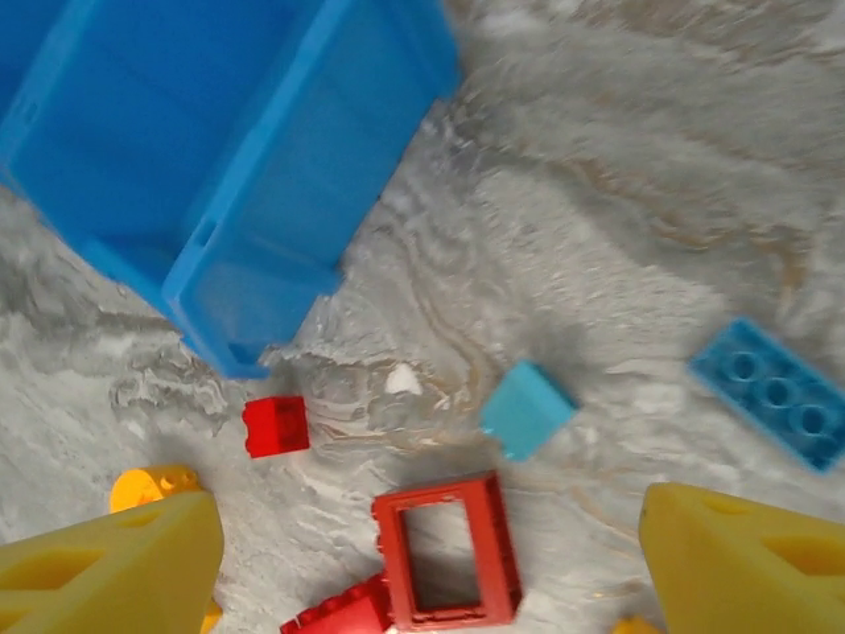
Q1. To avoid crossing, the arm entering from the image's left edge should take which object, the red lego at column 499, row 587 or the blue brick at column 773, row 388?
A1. the red lego

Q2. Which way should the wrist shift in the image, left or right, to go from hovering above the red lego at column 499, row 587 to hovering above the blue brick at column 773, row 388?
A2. right

